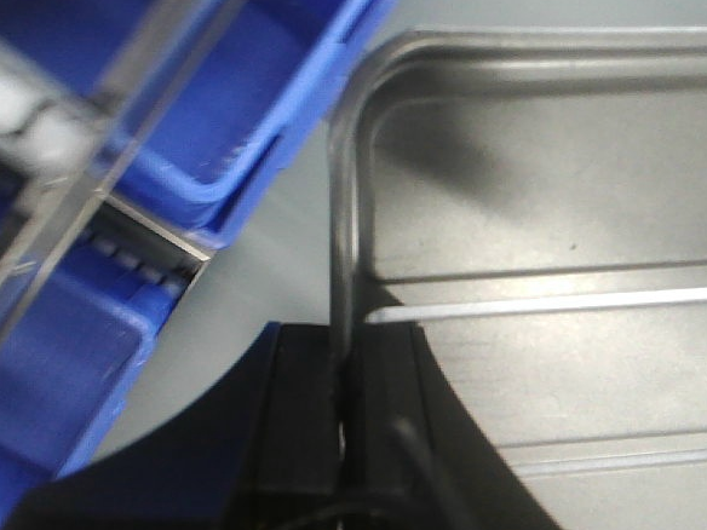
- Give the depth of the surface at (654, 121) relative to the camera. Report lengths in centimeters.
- 14.9 centimeters
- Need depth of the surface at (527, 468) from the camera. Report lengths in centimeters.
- 17.9 centimeters
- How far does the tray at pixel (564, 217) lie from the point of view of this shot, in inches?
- 6.1 inches
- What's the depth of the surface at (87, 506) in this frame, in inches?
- 2.2 inches
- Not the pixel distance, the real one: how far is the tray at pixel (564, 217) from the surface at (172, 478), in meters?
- 0.121 meters
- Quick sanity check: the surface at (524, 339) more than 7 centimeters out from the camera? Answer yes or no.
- Yes
